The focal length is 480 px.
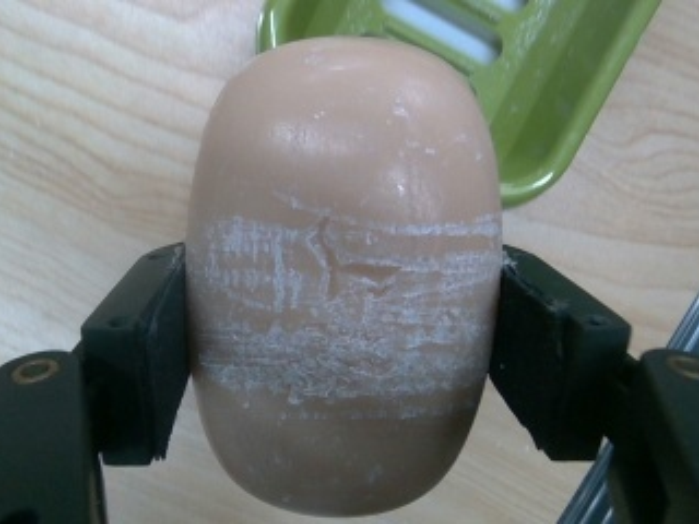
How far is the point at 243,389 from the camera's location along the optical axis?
0.235 feet

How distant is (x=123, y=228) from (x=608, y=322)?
146 millimetres

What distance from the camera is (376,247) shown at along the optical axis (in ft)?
0.214

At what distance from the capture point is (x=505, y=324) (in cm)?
8.5

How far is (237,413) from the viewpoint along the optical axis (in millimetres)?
72

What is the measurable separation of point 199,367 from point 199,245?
2.0cm

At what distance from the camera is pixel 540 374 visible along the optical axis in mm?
75

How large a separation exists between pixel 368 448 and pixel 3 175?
15.5cm

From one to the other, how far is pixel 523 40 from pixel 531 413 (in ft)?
0.385

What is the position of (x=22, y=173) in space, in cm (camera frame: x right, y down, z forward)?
(-11.0, -3.0, 15.0)

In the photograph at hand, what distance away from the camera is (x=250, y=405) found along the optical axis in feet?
0.234

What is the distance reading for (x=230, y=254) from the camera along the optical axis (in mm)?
69

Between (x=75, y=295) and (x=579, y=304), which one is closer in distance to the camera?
(x=579, y=304)

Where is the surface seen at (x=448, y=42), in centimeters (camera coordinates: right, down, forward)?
(3.0, -6.8, 14.9)

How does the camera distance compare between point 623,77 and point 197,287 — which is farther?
point 623,77

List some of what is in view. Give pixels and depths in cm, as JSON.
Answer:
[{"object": "green soap dish", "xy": [545, 88], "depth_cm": 14.7}, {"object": "soap bar", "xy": [346, 284], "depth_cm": 6.6}]

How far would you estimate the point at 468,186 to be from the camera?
0.070 metres

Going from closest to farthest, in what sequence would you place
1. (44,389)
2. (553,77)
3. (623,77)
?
(44,389) < (553,77) < (623,77)
